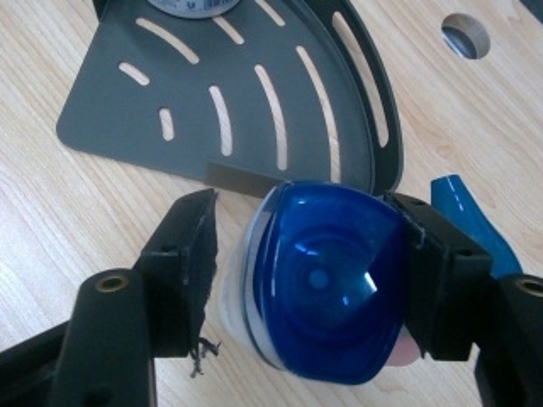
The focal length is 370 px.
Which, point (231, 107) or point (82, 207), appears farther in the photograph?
point (231, 107)

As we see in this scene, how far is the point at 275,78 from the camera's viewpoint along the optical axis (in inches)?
11.19

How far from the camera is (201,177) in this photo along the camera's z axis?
0.816 ft

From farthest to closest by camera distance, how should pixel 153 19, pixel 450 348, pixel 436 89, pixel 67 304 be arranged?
1. pixel 436 89
2. pixel 153 19
3. pixel 67 304
4. pixel 450 348

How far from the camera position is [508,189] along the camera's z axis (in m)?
0.30

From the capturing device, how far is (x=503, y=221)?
295mm

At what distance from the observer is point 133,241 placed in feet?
0.75

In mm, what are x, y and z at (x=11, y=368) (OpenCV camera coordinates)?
(-43, 27, 59)

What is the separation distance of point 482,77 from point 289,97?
7.24 inches

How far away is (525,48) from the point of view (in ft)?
1.16

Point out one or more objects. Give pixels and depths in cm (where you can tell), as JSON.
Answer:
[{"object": "dark grey slotted corner shelf", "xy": [258, 102], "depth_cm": 27.6}, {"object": "blue-capped clear plastic bottle", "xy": [321, 282]}]

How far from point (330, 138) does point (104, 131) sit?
16.1cm

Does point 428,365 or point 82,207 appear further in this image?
point 428,365

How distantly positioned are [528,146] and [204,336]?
0.31 m

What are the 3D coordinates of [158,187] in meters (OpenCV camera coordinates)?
(-0.075, -0.011, 0.241)

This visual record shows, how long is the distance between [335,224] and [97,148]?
20.0 centimetres

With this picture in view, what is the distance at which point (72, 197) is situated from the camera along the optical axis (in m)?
0.23

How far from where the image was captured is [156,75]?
0.26m
